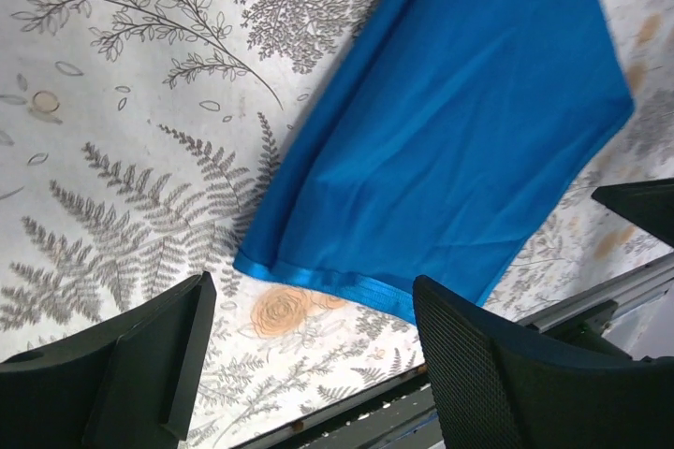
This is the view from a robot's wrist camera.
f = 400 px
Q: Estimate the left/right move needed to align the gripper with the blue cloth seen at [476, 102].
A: Right by 3.9 in
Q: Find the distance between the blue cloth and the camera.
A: ~9.5 in
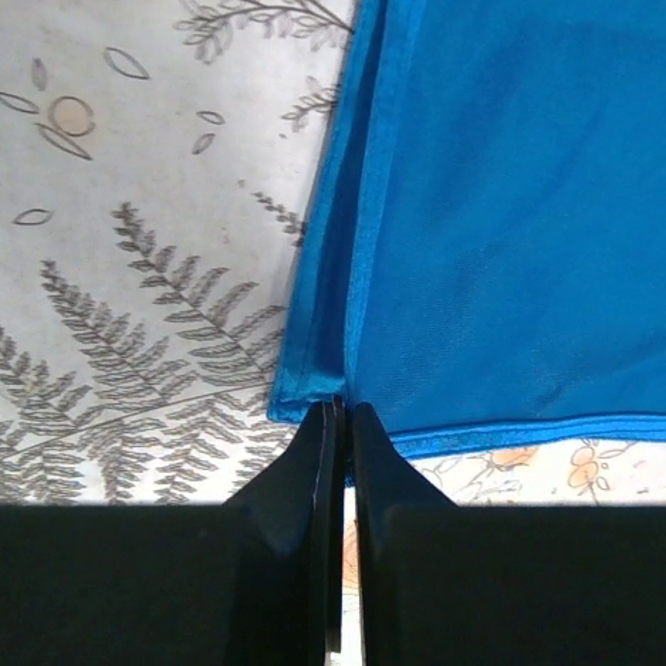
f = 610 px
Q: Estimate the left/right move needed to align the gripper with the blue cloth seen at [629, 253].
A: Right by 3.3 in
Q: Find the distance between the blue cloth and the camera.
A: ~7.1 in
